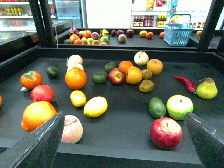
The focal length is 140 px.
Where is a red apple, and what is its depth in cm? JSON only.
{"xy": [166, 132], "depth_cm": 35.7}
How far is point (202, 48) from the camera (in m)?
1.207
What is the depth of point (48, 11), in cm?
110.8
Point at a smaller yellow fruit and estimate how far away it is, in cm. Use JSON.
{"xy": [78, 98], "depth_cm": 53.9}
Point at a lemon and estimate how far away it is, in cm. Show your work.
Location: (95, 106)
Opposite edges: (83, 113), (107, 101)
Size in pixels = √((107 - 83)² + (113 - 101)²) = 27 px
True size ≈ 9.5 cm
Depth = focal length × true size / size in pixels = 140 × 9.5 / 27 = 49.3 cm
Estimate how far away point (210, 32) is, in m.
1.136
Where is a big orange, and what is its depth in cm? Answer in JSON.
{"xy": [36, 114], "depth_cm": 39.4}
